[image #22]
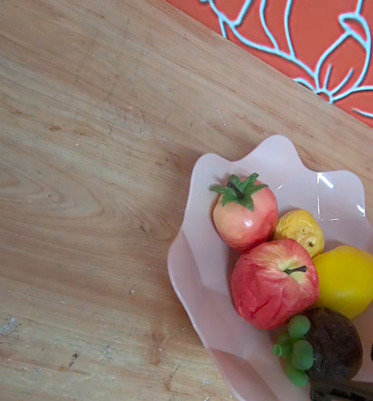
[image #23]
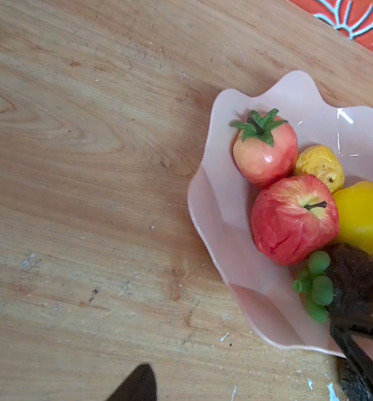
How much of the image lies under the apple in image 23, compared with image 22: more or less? more
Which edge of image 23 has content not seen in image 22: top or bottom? bottom
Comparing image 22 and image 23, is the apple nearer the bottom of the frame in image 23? no
